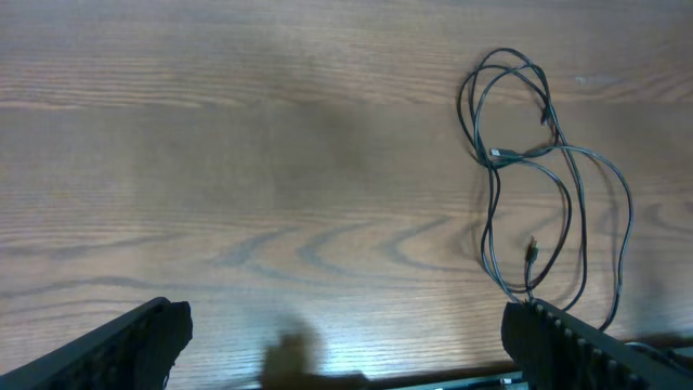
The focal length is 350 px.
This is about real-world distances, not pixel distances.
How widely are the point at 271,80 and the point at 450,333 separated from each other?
1.436ft

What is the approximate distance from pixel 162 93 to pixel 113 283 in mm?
264

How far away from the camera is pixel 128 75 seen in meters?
0.50

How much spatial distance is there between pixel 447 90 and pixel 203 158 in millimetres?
384

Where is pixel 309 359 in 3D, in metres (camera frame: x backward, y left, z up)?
(-0.435, 0.050, -0.203)

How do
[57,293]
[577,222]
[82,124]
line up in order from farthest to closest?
1. [577,222]
2. [82,124]
3. [57,293]

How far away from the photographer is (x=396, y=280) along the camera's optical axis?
0.47 m

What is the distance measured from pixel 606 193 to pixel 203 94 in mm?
633

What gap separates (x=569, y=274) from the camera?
19.87 inches

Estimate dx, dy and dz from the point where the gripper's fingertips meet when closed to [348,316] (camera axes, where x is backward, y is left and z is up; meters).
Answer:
(-0.358, 0.001, -0.123)

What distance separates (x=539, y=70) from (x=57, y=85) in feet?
2.42

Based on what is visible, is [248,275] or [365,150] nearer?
[248,275]

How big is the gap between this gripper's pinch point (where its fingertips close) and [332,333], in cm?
37.9

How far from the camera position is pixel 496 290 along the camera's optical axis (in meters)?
0.49

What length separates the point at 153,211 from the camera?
17.96 inches

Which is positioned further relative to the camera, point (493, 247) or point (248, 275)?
point (493, 247)

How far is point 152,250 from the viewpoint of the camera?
0.44 metres

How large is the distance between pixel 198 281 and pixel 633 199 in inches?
25.85

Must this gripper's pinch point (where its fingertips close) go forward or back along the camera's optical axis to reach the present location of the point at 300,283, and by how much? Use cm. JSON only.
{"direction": "forward", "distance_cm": 36.1}

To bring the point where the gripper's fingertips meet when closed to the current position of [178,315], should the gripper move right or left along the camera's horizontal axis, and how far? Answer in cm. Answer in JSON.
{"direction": "left", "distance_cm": 4.3}

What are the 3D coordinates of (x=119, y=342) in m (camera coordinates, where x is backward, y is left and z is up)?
(-0.070, 0.046, -0.030)

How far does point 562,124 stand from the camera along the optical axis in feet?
1.87

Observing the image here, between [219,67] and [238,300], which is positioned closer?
[238,300]

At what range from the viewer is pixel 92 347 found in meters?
0.07

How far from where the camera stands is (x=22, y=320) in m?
0.41

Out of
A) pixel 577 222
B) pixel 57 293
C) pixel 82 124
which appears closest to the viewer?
pixel 57 293

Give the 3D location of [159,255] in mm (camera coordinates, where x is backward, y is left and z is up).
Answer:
(-444, 241, -76)
